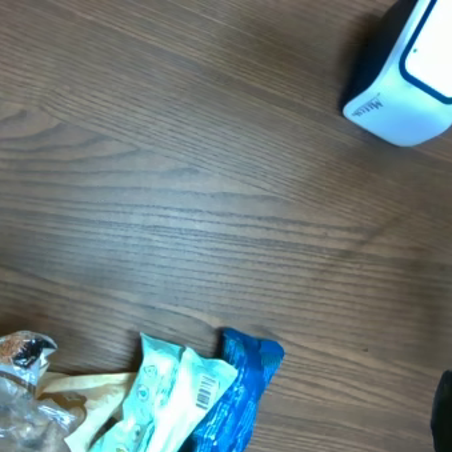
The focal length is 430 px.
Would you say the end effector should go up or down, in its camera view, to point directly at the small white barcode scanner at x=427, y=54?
up
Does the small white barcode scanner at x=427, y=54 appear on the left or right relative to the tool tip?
right
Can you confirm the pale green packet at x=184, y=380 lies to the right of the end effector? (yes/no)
No.
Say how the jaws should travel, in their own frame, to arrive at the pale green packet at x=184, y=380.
Left: 1.0 cm; down: 16.6 cm; forward: 17.6 cm.
